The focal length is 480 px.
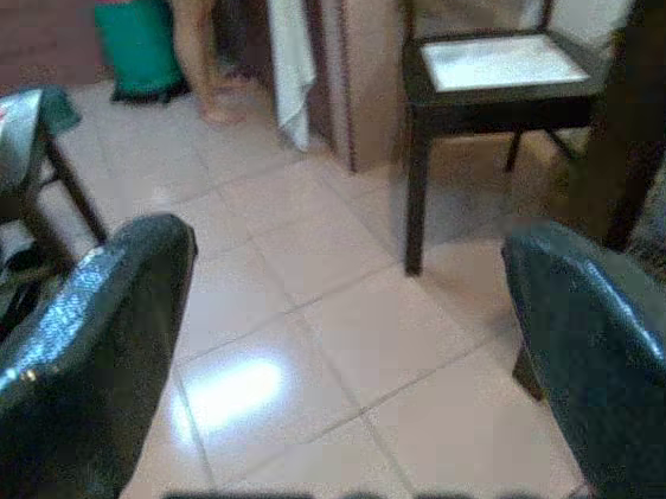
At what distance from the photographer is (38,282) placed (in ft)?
2.983

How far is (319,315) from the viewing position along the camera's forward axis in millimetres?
1010

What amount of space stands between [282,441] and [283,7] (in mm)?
1020

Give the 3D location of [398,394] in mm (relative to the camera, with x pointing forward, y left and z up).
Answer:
(874, -117, -258)

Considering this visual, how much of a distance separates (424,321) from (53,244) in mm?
708

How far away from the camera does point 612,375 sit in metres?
0.069

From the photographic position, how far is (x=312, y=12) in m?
1.198

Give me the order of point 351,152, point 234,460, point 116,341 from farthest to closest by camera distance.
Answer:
point 351,152
point 234,460
point 116,341

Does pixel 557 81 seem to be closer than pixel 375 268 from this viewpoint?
Yes

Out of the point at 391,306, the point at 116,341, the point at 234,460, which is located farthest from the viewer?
the point at 391,306

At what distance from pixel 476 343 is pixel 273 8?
0.951m

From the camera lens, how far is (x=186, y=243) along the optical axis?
0.090m

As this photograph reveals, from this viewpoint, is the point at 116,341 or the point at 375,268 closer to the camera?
the point at 116,341

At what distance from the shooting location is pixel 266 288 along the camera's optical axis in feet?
3.533

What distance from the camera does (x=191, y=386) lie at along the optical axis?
92.5 centimetres

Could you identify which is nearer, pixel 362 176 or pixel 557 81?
pixel 557 81

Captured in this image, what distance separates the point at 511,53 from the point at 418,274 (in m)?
0.486

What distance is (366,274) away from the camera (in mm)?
1081

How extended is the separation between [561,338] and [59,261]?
943 millimetres

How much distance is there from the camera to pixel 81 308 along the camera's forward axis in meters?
0.063

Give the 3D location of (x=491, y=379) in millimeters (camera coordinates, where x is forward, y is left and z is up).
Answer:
(877, -283, -233)

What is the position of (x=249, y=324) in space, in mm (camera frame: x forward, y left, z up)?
(1012, 175, -156)

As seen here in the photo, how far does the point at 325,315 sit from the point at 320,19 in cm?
73.1
